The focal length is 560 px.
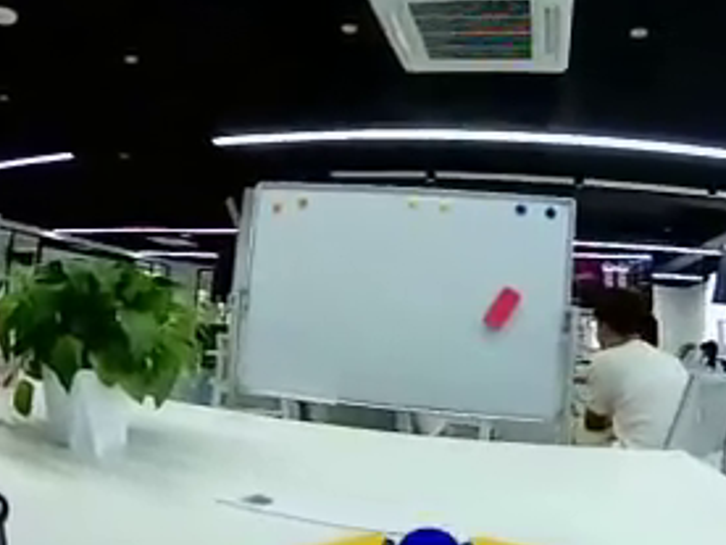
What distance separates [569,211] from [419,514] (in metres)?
1.003

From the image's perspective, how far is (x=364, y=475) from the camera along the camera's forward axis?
2.696 feet

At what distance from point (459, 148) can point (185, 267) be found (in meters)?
2.569

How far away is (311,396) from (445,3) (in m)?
1.882

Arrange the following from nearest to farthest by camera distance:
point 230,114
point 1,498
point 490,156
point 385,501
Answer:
point 1,498 < point 385,501 < point 230,114 < point 490,156

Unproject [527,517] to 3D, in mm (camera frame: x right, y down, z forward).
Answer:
(201, 305, 621)

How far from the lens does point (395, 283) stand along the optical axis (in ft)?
4.832

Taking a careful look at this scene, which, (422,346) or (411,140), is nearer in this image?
(422,346)

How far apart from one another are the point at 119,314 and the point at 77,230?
4741 mm

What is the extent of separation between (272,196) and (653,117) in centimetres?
321.7

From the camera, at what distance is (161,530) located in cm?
50.1

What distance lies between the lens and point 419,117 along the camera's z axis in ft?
13.231

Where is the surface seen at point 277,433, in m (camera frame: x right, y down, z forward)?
(-0.179, 0.329, 1.104)

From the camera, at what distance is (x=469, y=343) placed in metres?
1.416

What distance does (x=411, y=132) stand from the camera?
4164 mm

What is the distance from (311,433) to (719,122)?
387.0 centimetres

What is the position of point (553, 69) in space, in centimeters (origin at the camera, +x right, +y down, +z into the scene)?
(105.5, -115.3, 285.3)

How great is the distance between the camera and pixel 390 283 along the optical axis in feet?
4.842

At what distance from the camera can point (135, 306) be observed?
81.3 centimetres

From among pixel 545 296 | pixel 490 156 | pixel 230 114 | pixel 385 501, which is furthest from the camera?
pixel 490 156

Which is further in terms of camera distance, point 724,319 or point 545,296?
point 724,319

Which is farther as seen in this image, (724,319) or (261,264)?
(724,319)

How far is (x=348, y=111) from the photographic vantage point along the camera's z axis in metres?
4.055
